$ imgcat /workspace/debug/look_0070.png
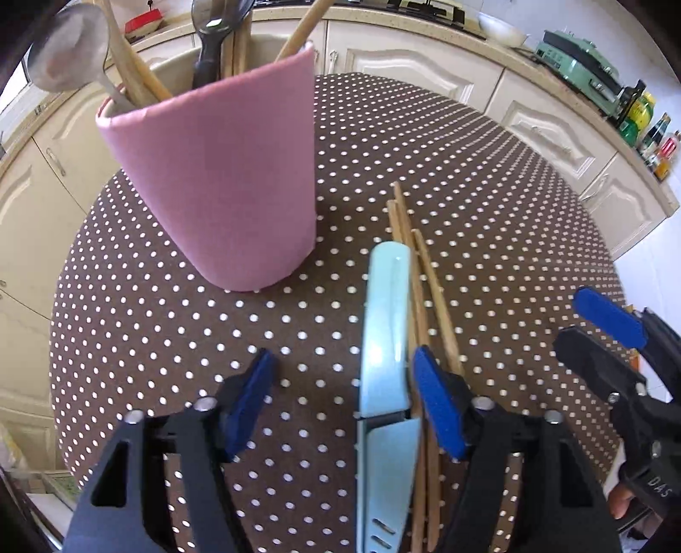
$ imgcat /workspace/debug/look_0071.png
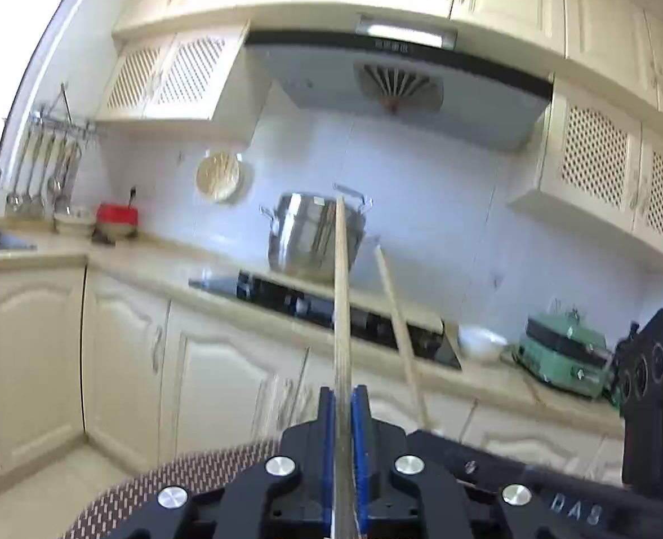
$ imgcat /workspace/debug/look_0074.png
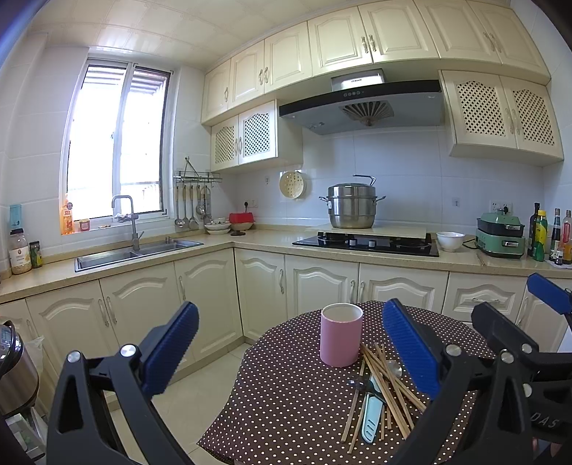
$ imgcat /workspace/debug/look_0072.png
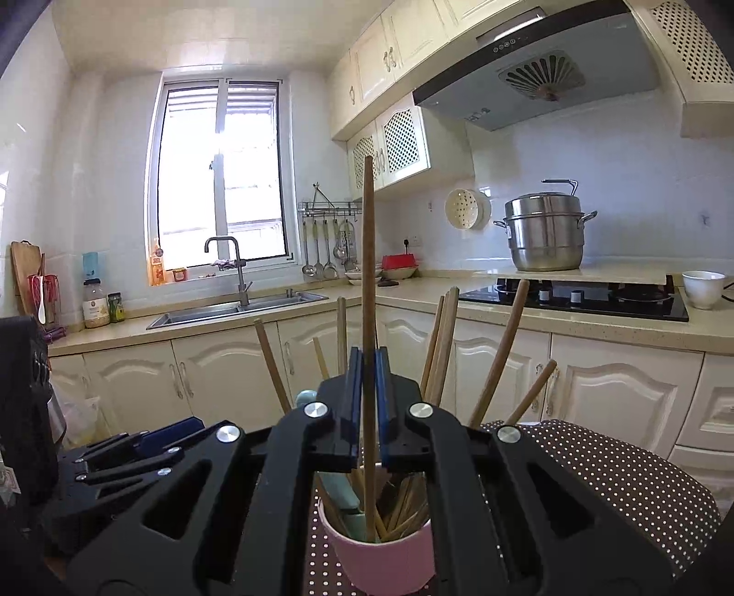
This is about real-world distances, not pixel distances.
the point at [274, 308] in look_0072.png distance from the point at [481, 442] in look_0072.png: 107.2 cm
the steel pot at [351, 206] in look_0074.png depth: 116.8 cm
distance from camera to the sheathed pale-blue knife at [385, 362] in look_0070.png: 11.3 cm
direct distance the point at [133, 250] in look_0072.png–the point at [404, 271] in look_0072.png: 155.4 cm
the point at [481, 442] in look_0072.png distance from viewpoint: 6.6 cm
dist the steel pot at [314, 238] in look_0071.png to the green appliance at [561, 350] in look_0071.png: 77.4 cm
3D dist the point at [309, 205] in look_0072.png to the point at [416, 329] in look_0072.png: 102.7 cm
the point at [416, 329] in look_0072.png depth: 96.8 cm
